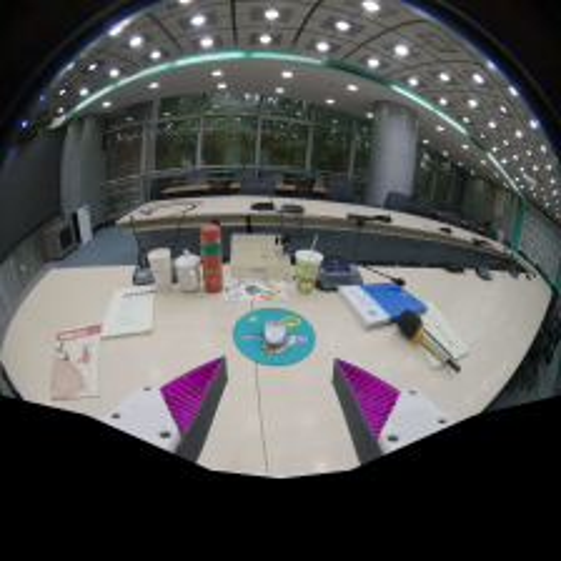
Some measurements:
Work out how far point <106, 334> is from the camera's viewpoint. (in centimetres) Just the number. 46.2
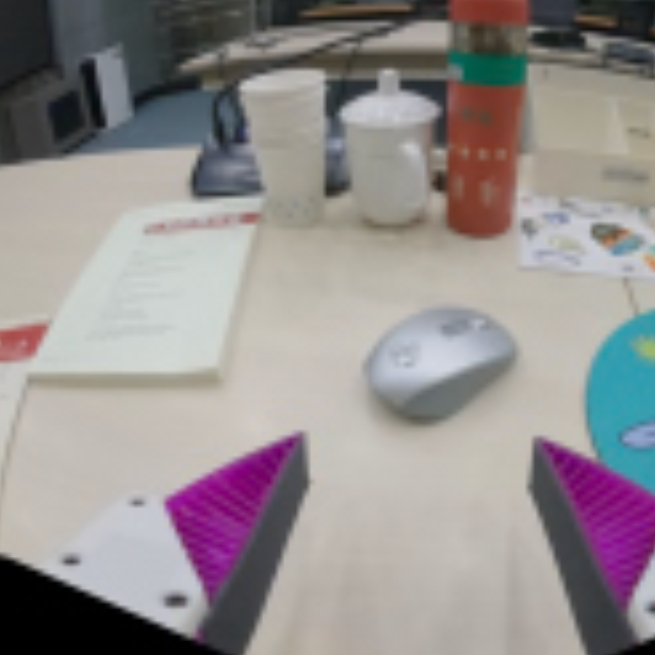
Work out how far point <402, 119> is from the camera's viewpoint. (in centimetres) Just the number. 34.9
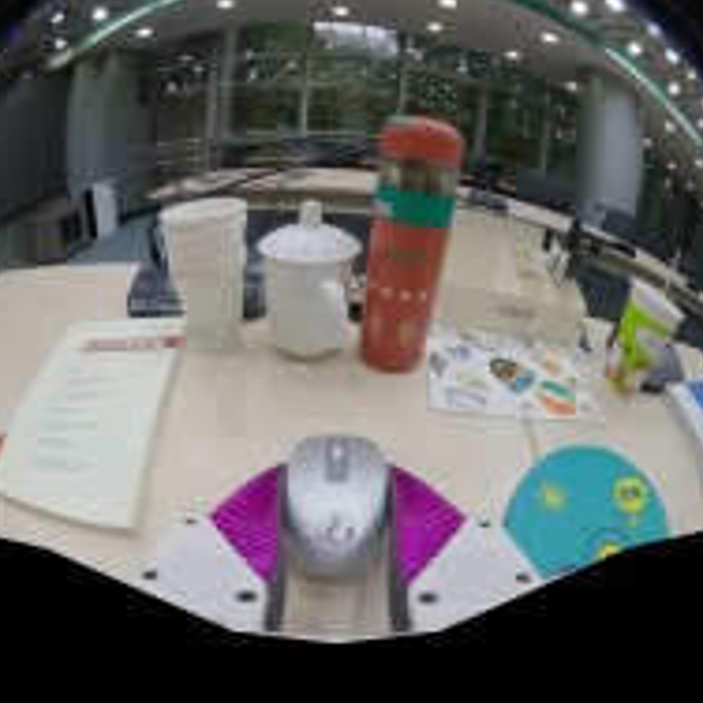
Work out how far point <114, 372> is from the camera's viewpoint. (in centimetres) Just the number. 25.5
